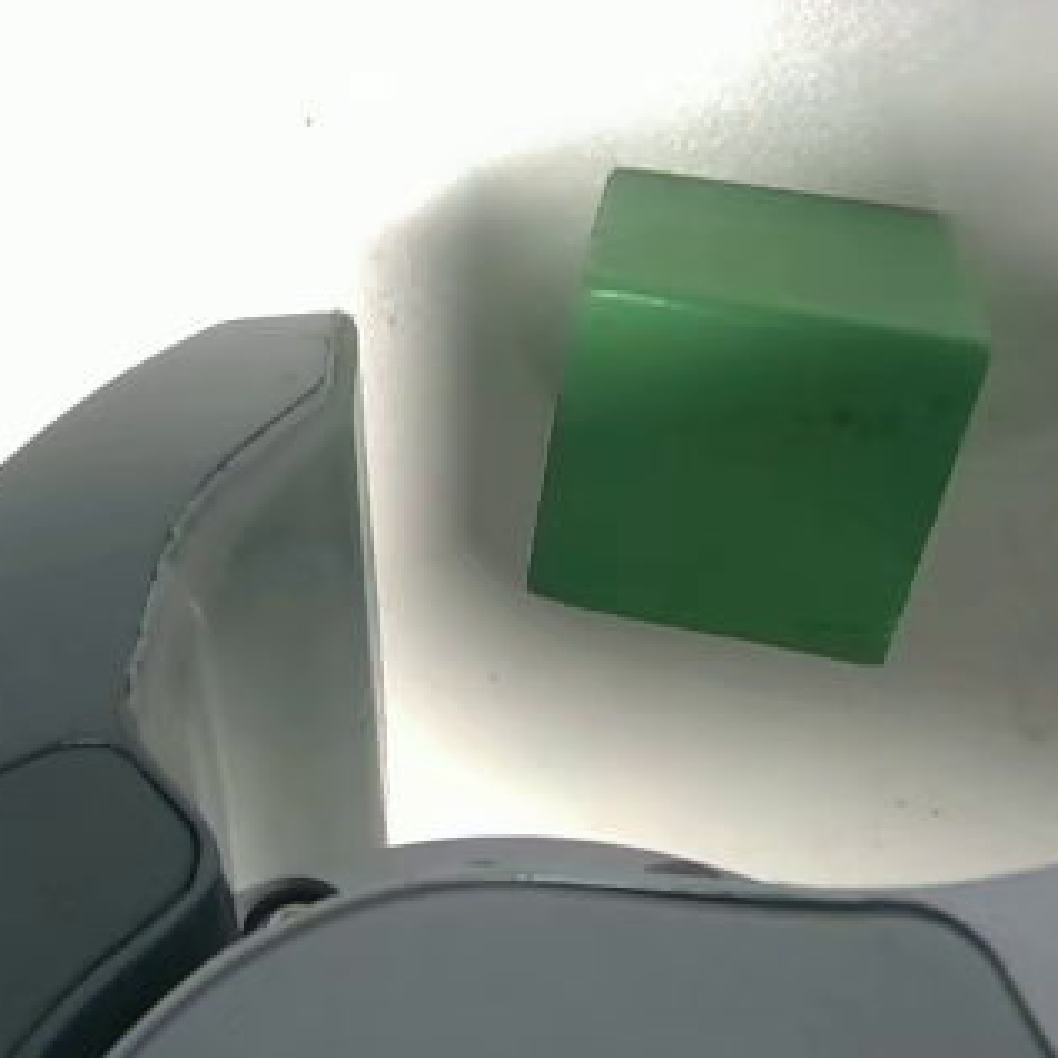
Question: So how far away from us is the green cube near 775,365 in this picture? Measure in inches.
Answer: Approx. 5.1 in

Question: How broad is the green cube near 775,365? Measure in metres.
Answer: Approx. 0.039 m

